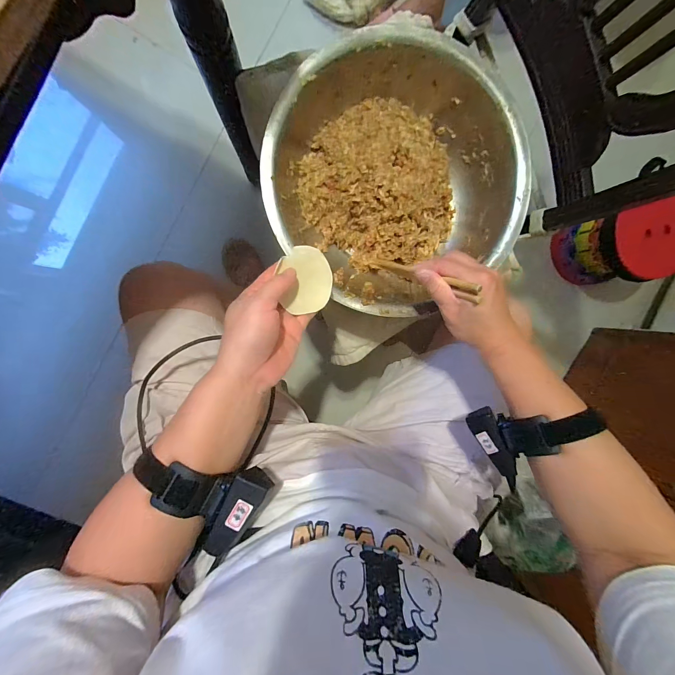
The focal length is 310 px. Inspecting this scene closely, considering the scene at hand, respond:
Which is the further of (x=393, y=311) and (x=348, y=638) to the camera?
(x=393, y=311)

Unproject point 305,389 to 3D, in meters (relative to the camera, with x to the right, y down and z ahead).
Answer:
(-0.099, 0.160, 0.951)

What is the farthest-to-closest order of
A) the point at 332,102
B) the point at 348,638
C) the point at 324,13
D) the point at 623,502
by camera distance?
the point at 324,13
the point at 332,102
the point at 623,502
the point at 348,638

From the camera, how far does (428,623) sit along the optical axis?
0.597ft

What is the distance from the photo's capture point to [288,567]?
0.690 feet

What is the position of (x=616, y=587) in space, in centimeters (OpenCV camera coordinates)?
(20.4, 18.3, 22.6)

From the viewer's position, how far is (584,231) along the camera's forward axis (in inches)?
35.62

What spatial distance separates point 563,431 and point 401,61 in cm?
47.6

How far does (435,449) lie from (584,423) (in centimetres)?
18.9

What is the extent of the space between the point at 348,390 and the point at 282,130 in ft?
2.382

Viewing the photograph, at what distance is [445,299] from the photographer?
0.328 metres

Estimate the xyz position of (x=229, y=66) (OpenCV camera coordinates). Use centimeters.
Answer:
(-15.5, -38.9, 44.4)

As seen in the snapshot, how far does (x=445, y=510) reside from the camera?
0.369 meters

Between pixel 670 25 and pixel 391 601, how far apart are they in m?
0.620

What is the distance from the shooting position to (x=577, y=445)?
0.278 meters

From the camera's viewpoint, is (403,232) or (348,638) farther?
(403,232)

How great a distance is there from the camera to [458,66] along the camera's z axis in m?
0.386

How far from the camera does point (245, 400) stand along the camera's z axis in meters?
0.273

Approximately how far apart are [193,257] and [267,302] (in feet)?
2.549

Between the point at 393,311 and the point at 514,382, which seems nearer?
the point at 514,382

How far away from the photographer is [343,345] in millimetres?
523

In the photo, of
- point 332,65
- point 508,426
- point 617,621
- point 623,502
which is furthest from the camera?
point 332,65

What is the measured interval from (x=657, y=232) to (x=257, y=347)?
1085mm
